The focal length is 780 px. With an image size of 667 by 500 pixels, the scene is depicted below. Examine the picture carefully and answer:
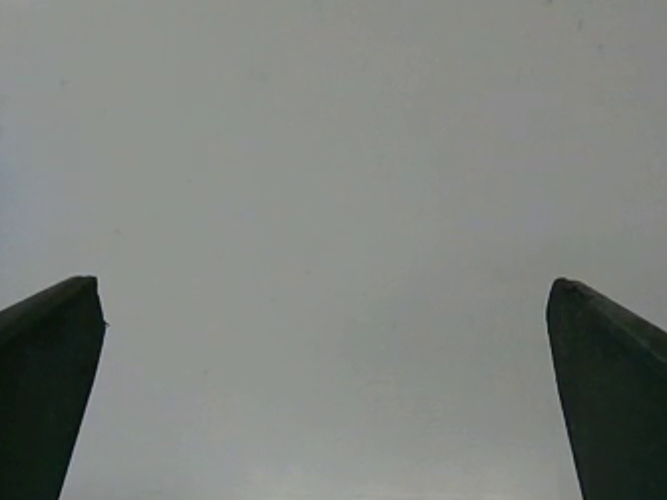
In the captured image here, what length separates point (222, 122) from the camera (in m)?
0.688

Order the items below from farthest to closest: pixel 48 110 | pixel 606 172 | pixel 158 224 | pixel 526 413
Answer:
pixel 48 110 > pixel 158 224 > pixel 606 172 > pixel 526 413

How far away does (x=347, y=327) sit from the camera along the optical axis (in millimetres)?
543

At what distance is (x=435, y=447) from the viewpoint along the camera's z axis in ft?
1.576

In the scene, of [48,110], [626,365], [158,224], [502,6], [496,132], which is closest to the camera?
[626,365]

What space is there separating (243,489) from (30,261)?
321mm

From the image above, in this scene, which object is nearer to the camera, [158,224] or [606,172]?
[606,172]

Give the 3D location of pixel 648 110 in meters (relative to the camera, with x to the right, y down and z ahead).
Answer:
(0.212, -0.094, 0.516)

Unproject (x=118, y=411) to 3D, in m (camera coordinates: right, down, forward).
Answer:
(-0.161, 0.120, 0.596)

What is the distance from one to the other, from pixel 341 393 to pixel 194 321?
0.142 metres

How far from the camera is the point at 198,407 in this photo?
1.860 feet

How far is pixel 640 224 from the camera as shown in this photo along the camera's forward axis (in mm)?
485

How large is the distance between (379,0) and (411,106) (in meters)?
0.129

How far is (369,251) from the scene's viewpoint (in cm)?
56.3

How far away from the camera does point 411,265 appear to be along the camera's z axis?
54.3 cm

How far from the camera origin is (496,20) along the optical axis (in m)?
0.607

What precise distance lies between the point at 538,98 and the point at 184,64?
0.356m

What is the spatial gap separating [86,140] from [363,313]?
37.1 centimetres

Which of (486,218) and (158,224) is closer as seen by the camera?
(486,218)

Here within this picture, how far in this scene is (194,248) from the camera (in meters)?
0.636

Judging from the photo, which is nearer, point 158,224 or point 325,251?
point 325,251

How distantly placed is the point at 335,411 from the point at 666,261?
0.228 metres

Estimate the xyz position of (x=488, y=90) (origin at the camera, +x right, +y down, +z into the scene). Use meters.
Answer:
(0.117, -0.120, 0.581)
